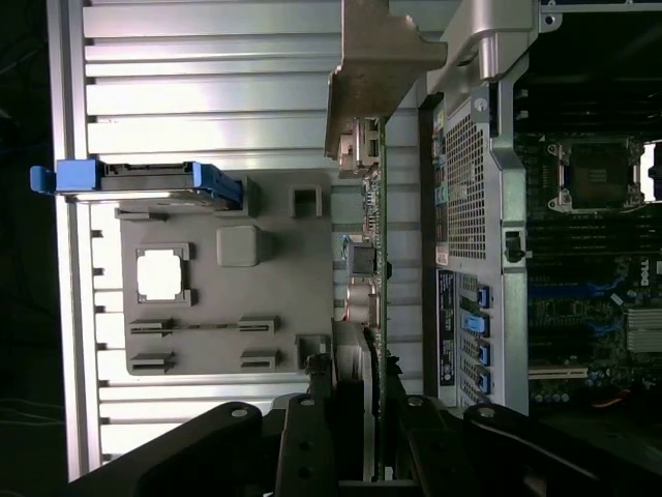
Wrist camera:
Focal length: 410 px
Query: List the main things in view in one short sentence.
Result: A gripper holds a circuit board with a metal bracket, near a gray parts holder, a drive with blue ends and an open computer case.
Query: Does the camera see the chip at pixel (162,274) at a greater distance than the drive at pixel (146,178)?
Result: yes
Query: Work out how far the spot at (271,262) is from the camera's viewpoint.
Result: about 42.4 centimeters
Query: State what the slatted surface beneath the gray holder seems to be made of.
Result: Silvery metal, probably aluminum
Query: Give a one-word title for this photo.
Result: Hardware
